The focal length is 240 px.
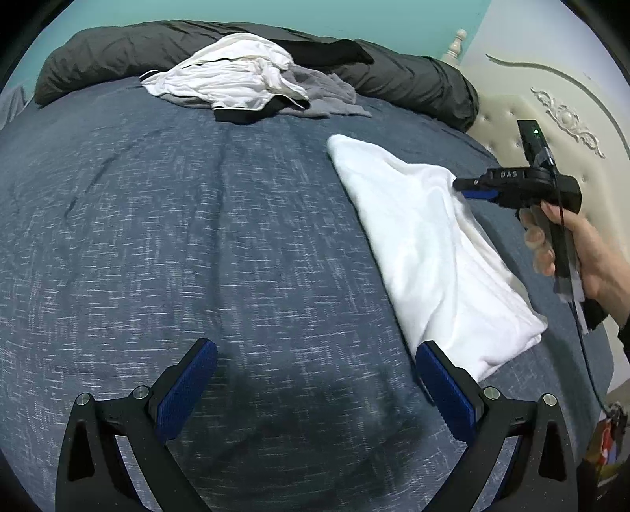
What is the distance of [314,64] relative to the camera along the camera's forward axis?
53.6cm

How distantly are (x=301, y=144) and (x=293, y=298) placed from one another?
0.245m

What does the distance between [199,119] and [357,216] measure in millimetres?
294

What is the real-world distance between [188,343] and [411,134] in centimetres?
68.4

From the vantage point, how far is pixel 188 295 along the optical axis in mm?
146

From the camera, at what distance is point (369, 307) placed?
0.623 ft

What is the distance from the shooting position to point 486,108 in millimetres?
666

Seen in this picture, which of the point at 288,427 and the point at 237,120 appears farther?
the point at 237,120

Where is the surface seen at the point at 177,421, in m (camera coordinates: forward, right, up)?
(0.063, -0.049, -0.054)

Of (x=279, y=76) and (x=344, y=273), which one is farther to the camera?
(x=279, y=76)

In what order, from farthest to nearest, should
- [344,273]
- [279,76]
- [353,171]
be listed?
[279,76] > [353,171] > [344,273]

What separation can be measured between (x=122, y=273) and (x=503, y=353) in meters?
0.323

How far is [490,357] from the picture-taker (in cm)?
16.2

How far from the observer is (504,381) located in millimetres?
182

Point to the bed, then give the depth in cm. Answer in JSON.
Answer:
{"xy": [197, 236], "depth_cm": 17.4}

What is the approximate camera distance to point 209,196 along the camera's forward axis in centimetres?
20.3

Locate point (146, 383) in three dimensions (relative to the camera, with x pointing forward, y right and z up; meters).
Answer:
(0.106, -0.100, -0.068)

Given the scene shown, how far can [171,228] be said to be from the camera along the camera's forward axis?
0.171m
